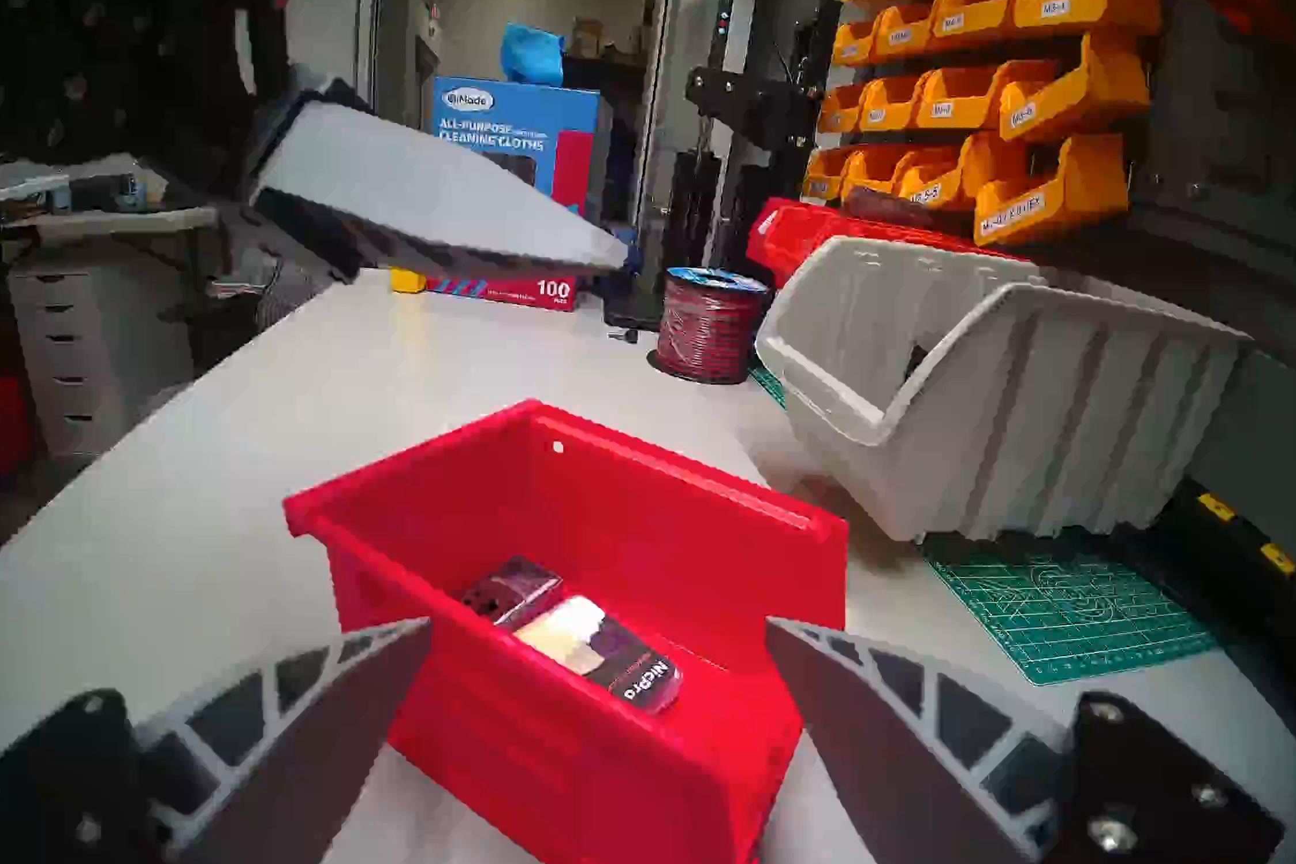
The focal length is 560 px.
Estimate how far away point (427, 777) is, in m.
0.159
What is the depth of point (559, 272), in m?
0.120
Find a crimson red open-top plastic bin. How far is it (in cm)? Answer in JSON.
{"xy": [647, 811], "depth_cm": 10.9}
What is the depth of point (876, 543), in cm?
30.1
